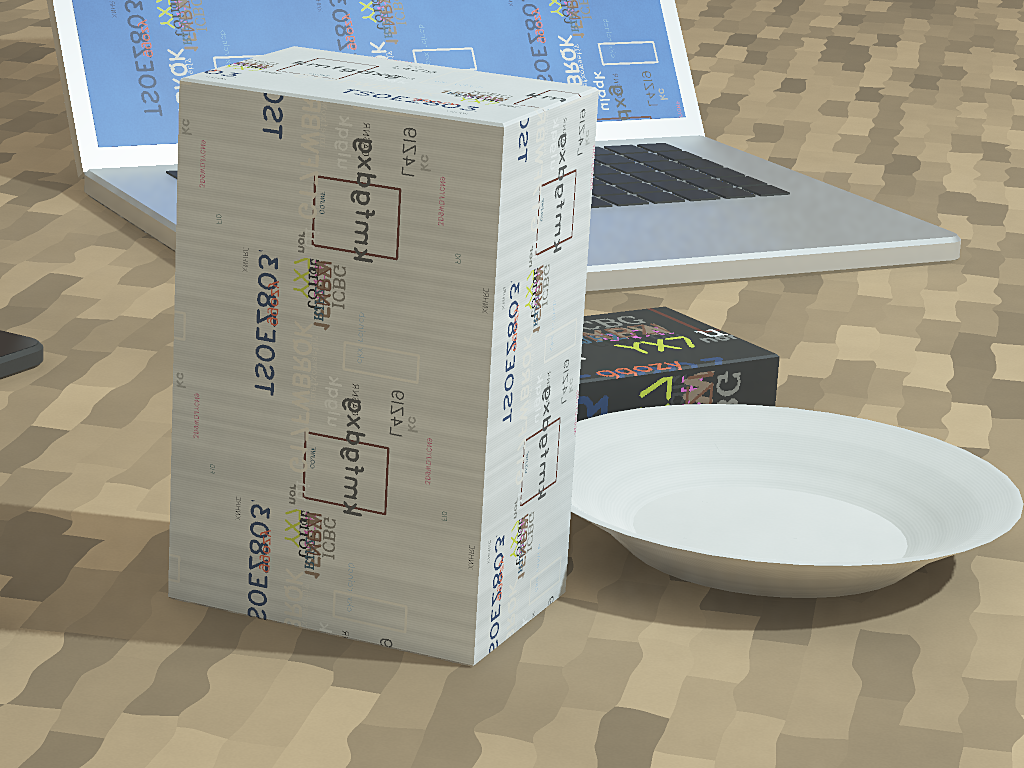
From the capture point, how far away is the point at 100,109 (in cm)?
124.1

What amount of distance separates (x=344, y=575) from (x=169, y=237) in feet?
1.40

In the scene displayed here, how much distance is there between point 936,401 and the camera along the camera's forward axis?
1.00 meters

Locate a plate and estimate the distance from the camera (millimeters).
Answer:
[783, 497], 873 millimeters

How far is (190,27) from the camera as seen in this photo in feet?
4.17

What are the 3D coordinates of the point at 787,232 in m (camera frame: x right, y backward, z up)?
(0.120, -1.190, 0.066)

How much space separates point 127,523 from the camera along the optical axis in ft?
2.72

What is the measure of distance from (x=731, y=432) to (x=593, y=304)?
0.21 meters

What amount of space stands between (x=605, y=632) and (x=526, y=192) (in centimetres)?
13.2

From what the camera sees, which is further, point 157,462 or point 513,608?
point 157,462

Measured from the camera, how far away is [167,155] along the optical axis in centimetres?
125.0

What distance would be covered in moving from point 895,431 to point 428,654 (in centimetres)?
21.8

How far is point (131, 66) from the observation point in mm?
1253

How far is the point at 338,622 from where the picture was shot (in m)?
0.75

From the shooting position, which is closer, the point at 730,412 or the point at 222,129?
the point at 222,129

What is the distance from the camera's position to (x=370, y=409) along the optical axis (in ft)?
2.39

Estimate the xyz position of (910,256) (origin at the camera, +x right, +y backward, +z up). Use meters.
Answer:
(0.173, -1.189, 0.055)
